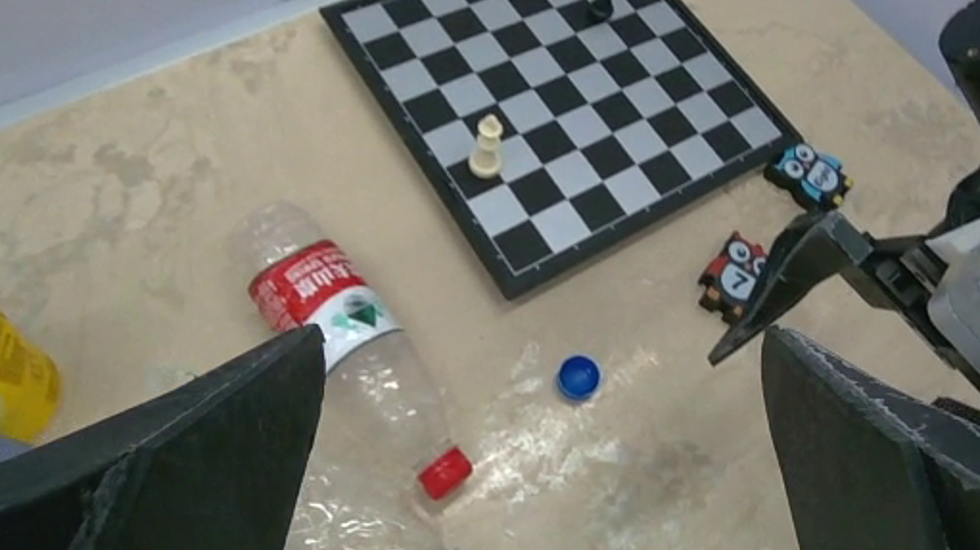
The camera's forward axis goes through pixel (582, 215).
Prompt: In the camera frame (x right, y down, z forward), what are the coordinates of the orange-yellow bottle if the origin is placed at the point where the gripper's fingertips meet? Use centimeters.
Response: (-31.7, 7.3, 27.1)

